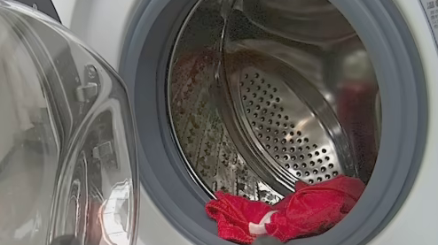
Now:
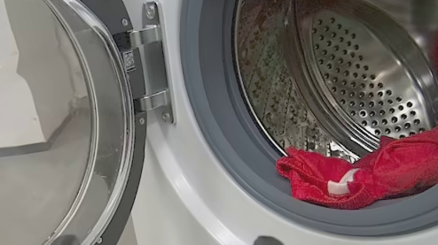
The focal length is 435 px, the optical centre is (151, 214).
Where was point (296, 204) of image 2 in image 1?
[222, 243]
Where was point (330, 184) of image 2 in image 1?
[250, 225]
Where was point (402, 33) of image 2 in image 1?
[314, 90]
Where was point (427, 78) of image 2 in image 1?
[337, 129]
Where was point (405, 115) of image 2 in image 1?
[321, 159]
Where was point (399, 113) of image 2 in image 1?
[316, 158]
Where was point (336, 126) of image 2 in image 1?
[263, 167]
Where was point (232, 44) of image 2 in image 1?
[165, 99]
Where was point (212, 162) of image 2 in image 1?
[148, 204]
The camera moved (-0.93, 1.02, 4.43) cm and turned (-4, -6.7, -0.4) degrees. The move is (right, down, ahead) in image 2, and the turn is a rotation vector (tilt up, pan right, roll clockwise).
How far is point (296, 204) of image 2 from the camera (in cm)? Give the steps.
In image 1: (222, 243)
Lens distortion: small
Corrected for the turn = (222, 243) rotated by (4, 6.7, 0.4) degrees = (275, 214)
Parallax in x = 275 − 296 = -21 px
Pixels from centre = 275 − 151 = 124 px
Depth = (focal length × move right − pixels from centre × move ahead) ÷ parallax = (435 × (-0.93) − 124 × 4.43) ÷ (-21) = (-404.55 − 549.32) ÷ (-21) = -953.87 ÷ (-21) = 45.4 cm
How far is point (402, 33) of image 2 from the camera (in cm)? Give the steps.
In image 1: (314, 90)
Lens distortion: too large to triangulate
Depth by eye ≈ 63.4 cm
